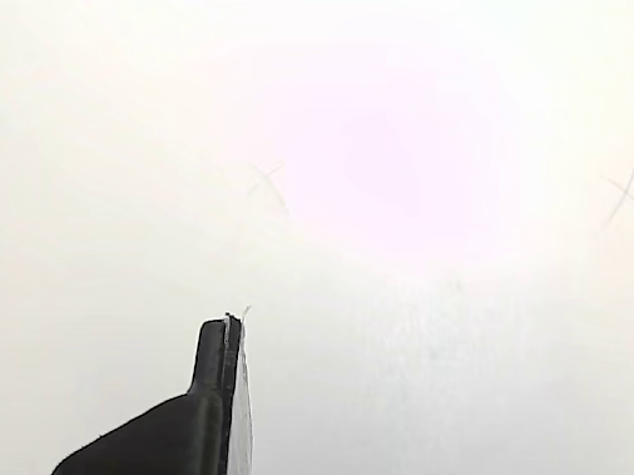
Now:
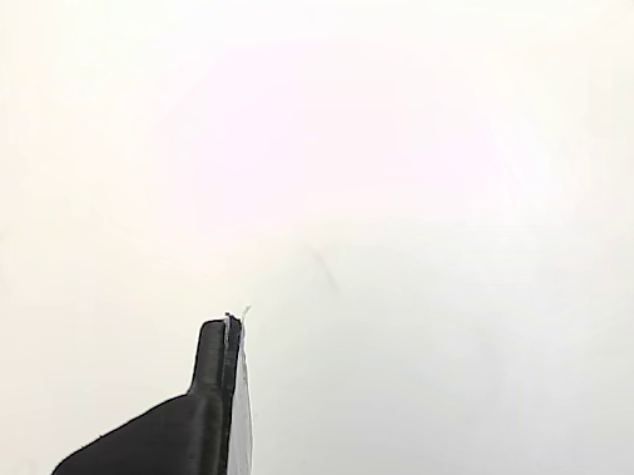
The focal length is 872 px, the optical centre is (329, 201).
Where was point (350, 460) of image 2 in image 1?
[283, 383]
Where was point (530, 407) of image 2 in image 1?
[475, 325]
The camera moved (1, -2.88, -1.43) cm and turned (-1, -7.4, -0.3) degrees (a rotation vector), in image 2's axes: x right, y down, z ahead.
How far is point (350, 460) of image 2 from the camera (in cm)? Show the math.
Same point in image 1: (283, 383)
Lens distortion: too large to triangulate
Depth ≈ 22.4 cm
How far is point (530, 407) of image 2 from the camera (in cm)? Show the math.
Same point in image 1: (475, 325)
Lens distortion: too large to triangulate
Depth ≈ 22.8 cm
